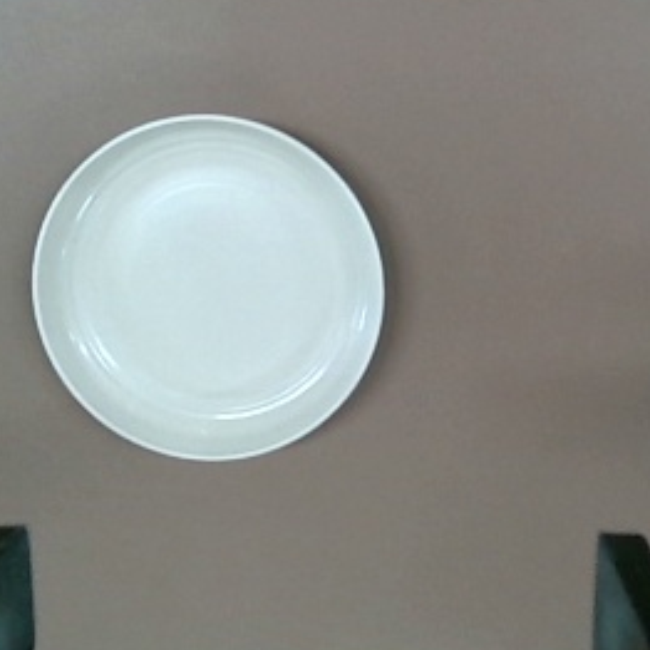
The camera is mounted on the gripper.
**Question:** Would the beige plate at (209, 289) make it through a 90 mm-wide passage? (Y/N)
**Answer:** N.

**Question:** what depth is the beige plate at (209, 289) at
[millimetres]
**Answer:** 559

